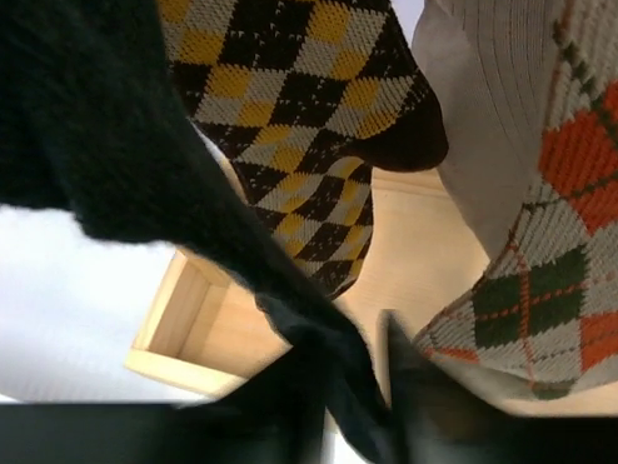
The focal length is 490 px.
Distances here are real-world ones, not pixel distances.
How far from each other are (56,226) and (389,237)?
354 mm

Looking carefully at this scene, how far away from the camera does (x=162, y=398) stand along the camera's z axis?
0.410 m

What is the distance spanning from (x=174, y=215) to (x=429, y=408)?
0.056m

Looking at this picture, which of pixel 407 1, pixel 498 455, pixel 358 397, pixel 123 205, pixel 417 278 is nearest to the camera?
pixel 498 455

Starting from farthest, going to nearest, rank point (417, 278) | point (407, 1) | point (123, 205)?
1. point (407, 1)
2. point (417, 278)
3. point (123, 205)

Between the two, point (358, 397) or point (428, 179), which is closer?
point (358, 397)

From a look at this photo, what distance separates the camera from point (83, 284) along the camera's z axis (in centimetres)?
49.1

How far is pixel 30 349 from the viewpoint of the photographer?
468 mm

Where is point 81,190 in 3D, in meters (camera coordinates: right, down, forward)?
(-0.037, -0.007, 0.083)

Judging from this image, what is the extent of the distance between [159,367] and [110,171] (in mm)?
316

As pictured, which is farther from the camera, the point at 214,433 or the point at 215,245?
the point at 215,245

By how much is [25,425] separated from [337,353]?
0.279 ft

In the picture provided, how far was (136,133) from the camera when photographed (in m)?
0.085

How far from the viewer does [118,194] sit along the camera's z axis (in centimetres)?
8.6

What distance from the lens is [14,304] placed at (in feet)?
1.638

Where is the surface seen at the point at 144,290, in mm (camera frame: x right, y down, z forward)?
(-153, 56, 469)

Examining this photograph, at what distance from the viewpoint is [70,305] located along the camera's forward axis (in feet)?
1.581

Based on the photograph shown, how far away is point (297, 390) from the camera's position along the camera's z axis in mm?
86

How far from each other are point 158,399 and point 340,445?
0.160 m

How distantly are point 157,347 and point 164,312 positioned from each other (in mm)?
28

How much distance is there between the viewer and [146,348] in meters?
0.381

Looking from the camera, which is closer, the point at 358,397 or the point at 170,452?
the point at 170,452

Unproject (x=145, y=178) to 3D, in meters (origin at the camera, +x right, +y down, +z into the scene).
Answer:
(-0.028, -0.009, 0.088)
